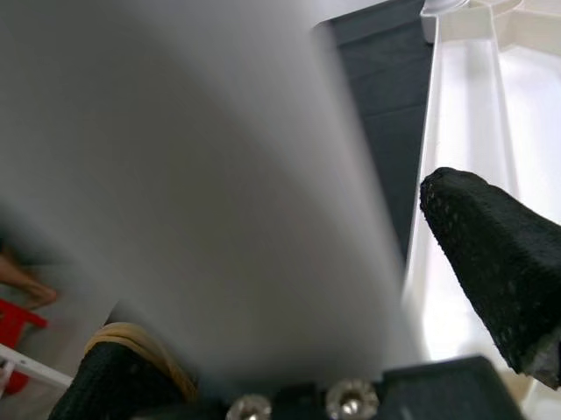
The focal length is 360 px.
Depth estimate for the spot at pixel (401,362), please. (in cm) 8.1 cm
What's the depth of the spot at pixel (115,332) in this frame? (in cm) 8.5 cm
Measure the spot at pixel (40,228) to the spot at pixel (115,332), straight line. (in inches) 1.3 in
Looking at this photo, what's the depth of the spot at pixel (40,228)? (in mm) 65 mm
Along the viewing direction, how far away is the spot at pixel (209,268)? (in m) 0.065 m
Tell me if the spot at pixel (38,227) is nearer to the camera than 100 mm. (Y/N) Y
